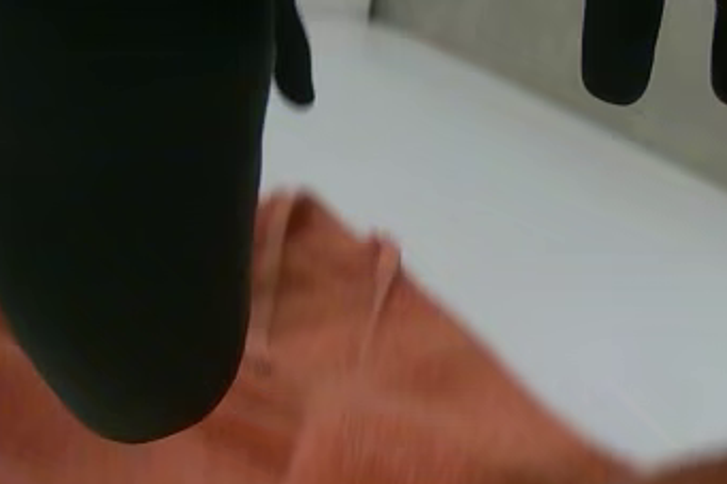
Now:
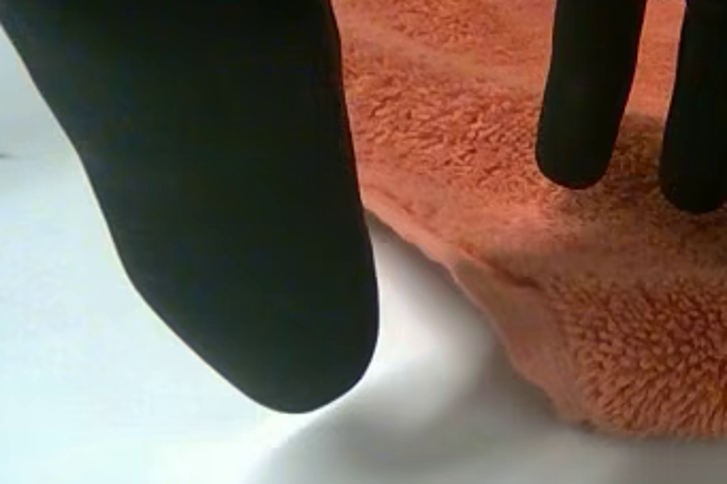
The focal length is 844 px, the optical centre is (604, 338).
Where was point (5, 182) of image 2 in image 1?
out of view
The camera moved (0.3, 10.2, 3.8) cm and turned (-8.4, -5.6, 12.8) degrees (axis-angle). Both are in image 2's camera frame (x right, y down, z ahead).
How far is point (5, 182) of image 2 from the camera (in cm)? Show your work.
Match in image 1: out of view, so can't triangulate
Estimated depth ≈ 24.0 cm
